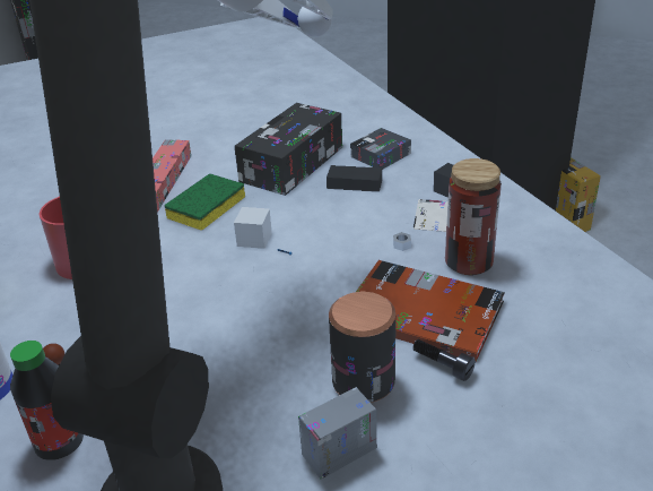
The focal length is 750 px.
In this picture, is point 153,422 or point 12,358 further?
point 12,358

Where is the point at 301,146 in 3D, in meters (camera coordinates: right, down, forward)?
(-0.042, -0.163, 1.232)

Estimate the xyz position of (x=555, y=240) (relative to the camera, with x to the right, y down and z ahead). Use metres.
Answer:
(0.340, -0.007, 1.099)

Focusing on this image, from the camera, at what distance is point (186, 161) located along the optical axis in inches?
52.48

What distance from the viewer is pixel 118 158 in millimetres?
529

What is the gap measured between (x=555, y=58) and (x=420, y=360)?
1.521 m

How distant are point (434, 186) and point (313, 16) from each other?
1.452 feet

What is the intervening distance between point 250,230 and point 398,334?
291 mm

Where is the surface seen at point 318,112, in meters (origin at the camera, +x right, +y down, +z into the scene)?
(-0.015, -0.235, 1.322)

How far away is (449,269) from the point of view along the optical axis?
1053 mm

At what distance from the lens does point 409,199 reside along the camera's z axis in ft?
3.963

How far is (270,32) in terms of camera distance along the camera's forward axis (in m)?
1.871

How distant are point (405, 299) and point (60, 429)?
0.439 metres

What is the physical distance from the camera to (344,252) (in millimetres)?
1098

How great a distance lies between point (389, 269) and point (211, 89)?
0.745m

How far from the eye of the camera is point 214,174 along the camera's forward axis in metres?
1.247

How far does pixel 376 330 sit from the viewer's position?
798mm

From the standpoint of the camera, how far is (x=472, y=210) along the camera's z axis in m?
0.972

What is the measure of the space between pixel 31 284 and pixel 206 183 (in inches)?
12.16
